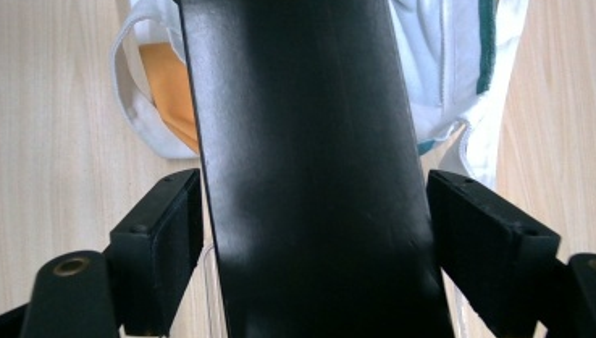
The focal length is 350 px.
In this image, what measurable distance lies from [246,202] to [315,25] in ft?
0.163

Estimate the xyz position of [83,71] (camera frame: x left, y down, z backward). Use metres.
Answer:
(0.164, -0.074, -0.259)

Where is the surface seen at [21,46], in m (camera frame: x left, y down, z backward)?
(0.207, -0.092, -0.251)

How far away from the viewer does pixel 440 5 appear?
246mm

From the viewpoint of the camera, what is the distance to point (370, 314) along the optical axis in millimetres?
78

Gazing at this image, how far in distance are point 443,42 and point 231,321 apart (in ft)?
0.746

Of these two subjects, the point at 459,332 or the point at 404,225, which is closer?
the point at 404,225

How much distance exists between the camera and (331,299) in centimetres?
7.8

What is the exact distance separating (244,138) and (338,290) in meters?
0.047

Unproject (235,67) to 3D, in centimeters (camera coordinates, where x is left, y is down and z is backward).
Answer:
(1.8, -2.9, -9.9)

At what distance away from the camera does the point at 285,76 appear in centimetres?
8.1

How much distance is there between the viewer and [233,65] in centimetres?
9.9

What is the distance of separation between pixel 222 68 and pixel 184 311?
21.8 centimetres

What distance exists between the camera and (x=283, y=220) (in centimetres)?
9.7

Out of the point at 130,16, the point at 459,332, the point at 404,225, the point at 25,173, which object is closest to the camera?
the point at 404,225

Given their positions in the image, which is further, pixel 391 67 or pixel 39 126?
pixel 39 126

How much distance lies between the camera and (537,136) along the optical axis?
0.337 m

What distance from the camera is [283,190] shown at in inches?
3.85

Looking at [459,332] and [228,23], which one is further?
[459,332]

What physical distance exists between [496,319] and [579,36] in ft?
1.322

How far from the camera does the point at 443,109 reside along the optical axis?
235 millimetres

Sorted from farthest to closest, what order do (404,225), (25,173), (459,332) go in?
(459,332), (25,173), (404,225)

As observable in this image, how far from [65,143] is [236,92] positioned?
21.8 centimetres
